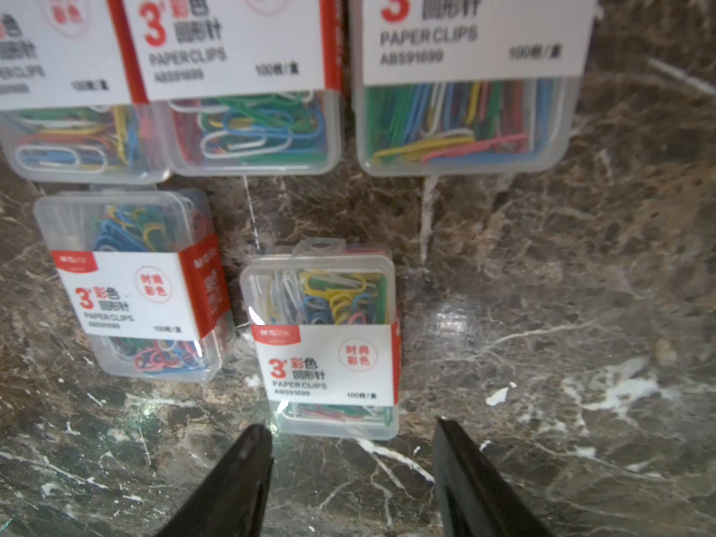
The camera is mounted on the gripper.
depth to pixel (x=606, y=175) = 94 millimeters
distance from camera to pixel (x=84, y=305) = 108 millimeters
greater camera distance (pixel (x=415, y=317), pixel (x=31, y=343)) = pixel (x=31, y=343)
estimated depth of pixel (x=578, y=495) = 148 millimeters
depth of pixel (x=334, y=211) = 109 millimeters
depth to pixel (x=389, y=103) = 74 millimeters
